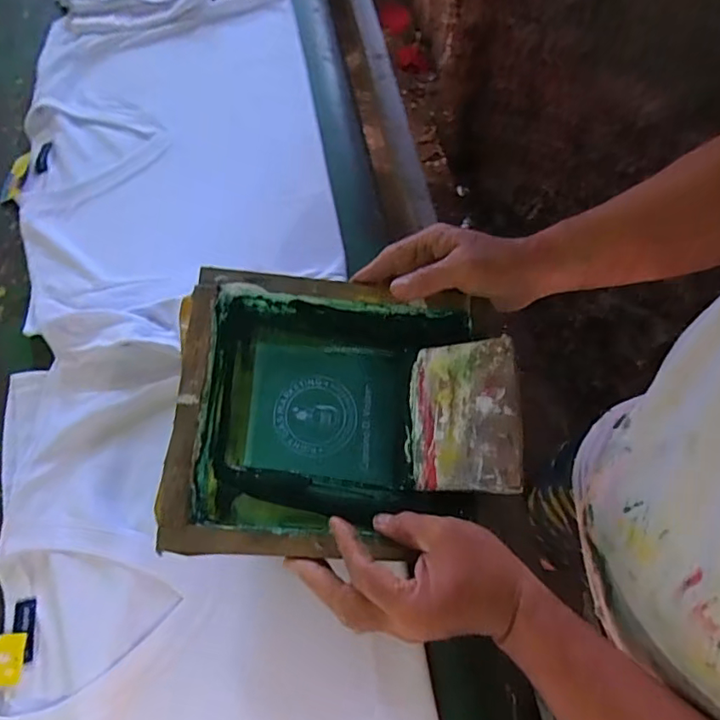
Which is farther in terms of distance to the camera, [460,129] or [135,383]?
[460,129]

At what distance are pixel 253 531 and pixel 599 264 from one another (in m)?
0.360

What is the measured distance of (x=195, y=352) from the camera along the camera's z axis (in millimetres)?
452

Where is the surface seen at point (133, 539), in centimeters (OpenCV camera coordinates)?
(-20.6, 16.3, 49.4)

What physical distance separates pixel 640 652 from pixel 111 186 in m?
0.720

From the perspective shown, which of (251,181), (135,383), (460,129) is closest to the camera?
(135,383)

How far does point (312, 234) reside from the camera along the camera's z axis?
2.120ft

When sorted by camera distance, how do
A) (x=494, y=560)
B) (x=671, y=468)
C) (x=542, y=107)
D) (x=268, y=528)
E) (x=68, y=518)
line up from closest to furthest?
(x=671, y=468) → (x=494, y=560) → (x=268, y=528) → (x=68, y=518) → (x=542, y=107)

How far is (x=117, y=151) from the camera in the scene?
0.691 meters

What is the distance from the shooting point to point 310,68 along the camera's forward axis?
750mm

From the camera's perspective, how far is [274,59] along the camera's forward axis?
74.8 cm

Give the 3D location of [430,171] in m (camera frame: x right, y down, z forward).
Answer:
(0.249, -0.663, 1.915)

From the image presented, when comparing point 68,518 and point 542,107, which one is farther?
point 542,107

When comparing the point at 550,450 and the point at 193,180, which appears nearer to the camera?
the point at 193,180

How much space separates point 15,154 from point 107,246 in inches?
7.85

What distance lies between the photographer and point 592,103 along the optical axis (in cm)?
99.3

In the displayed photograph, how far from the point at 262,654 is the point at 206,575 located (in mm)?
85

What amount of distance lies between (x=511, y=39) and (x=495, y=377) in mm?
1165

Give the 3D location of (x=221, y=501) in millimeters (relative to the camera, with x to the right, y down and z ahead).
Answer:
(-116, 120, 456)

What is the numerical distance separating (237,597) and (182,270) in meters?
0.360

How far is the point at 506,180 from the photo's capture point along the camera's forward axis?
4.916 ft

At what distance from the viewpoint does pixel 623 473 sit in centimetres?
38.9

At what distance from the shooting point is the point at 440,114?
1891 millimetres
